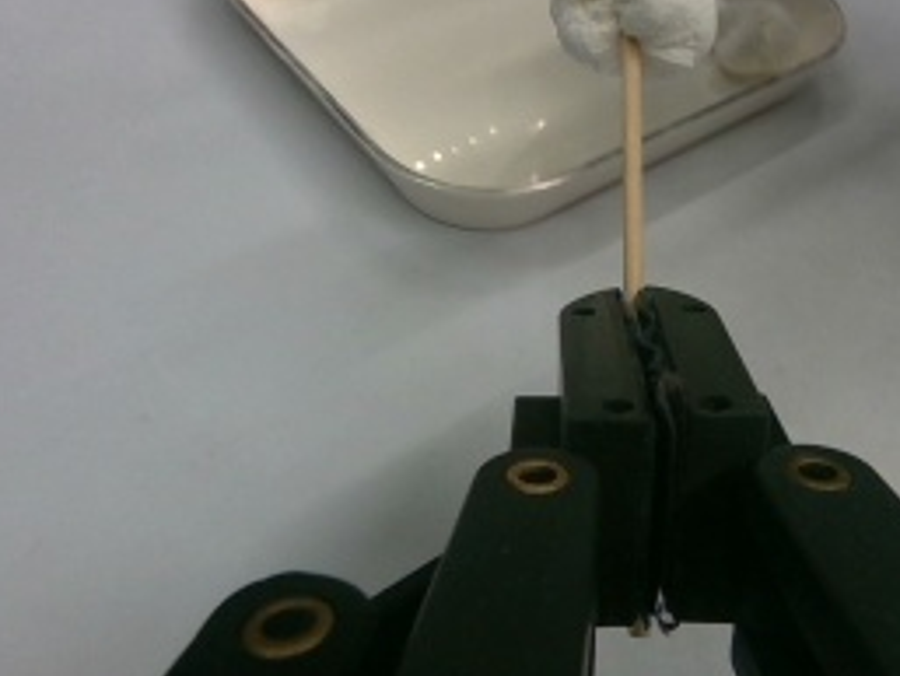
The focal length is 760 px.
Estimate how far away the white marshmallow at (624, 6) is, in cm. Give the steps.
Actual span ≈ 3.4 cm
Endpoints: (551, 10), (712, 2)
Span in pixels = √((712 − 551)² + (10 − 2)²) = 161 px
Distance = focal length × actual span ÷ span in pixels = 760 × 3.4 ÷ 161 = 16.0 cm
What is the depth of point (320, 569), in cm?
13.3
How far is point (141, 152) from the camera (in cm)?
18.9
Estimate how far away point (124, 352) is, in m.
0.15
